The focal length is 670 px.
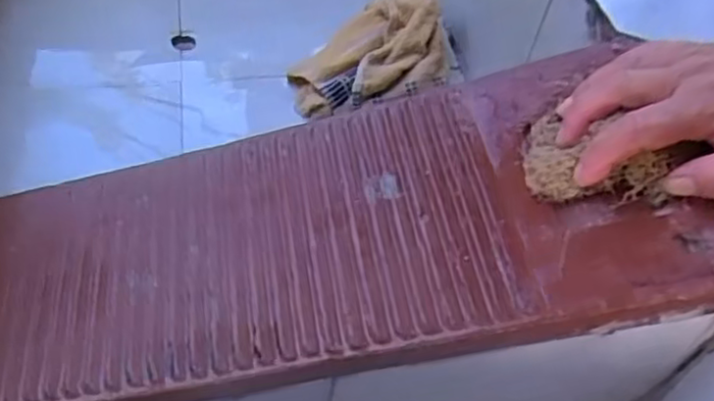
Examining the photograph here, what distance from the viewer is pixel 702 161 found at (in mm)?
394

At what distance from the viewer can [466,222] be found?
16.34 inches

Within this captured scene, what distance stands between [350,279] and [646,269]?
0.156 metres

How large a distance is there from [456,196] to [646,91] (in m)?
0.114

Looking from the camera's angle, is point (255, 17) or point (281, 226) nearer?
point (281, 226)

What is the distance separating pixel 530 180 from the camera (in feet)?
1.376

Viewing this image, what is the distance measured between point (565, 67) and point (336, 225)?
185 millimetres

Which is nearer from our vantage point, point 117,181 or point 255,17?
point 117,181

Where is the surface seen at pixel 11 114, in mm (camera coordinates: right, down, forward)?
(-346, -88, 629)

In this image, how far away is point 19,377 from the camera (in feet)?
1.253

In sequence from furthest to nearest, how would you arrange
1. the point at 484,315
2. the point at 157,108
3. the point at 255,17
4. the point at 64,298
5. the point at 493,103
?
the point at 255,17
the point at 157,108
the point at 493,103
the point at 64,298
the point at 484,315

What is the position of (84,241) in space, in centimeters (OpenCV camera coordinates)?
(-19.3, 2.8, 44.6)

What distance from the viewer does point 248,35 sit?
76.2cm

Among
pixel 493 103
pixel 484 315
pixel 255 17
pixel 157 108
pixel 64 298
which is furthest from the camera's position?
pixel 255 17

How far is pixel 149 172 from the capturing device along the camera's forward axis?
18.95 inches

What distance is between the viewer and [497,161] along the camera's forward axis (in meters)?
0.437

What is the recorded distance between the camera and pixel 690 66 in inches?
16.34

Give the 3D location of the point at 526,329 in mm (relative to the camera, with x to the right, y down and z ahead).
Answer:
(89, 72, 379)

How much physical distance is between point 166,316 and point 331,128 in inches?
6.96

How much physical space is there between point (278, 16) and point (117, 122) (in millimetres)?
238

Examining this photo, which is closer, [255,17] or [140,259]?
[140,259]

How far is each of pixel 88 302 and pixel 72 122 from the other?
1.049 ft

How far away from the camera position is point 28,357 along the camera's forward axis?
39.1 centimetres
